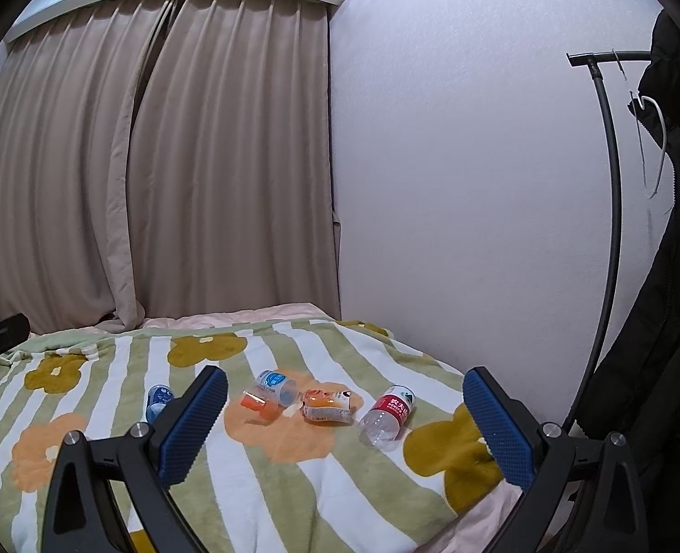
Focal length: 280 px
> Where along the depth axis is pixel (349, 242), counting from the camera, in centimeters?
Estimated at 123.8 cm.
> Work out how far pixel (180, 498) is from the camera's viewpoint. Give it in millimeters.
It's about 247 mm away.
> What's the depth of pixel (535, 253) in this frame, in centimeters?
Roughly 52.8 cm.
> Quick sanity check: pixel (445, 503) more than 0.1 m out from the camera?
Yes
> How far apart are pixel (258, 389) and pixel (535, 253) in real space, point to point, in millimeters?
Looks like 653 mm.
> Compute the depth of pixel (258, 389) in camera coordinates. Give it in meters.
About 0.477 m from the camera.
